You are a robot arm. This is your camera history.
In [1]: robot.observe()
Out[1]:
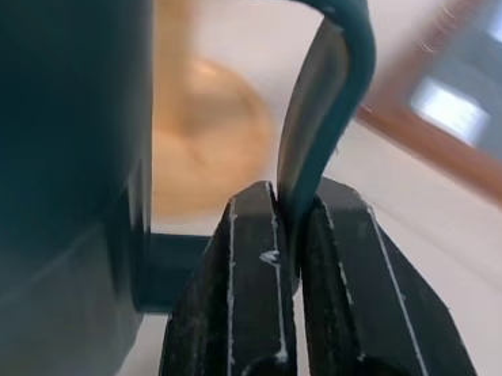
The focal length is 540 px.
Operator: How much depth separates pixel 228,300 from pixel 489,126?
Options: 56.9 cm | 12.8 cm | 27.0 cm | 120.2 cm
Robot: 27.0 cm
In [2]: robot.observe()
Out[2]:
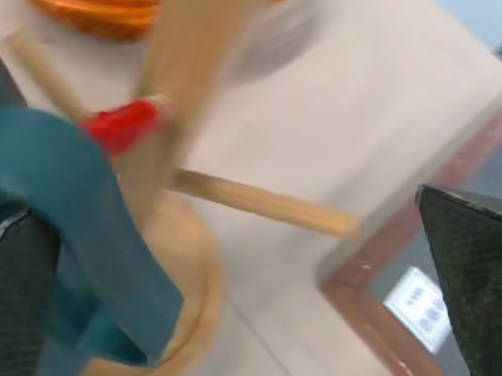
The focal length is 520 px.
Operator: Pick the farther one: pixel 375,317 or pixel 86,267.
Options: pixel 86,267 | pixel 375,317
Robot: pixel 375,317
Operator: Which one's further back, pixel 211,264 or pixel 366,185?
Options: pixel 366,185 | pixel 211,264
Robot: pixel 366,185
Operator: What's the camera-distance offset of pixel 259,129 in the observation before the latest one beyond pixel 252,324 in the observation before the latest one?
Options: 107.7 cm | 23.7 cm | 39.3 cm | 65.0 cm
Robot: 23.7 cm
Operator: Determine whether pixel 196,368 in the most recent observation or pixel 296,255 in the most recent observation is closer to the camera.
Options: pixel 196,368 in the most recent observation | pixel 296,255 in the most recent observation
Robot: pixel 196,368 in the most recent observation
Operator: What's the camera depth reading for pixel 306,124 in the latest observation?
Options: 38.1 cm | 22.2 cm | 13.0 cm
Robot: 38.1 cm
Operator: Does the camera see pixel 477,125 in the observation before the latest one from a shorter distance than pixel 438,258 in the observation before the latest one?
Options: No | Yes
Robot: No
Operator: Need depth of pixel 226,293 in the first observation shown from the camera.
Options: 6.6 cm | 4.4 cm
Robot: 6.6 cm
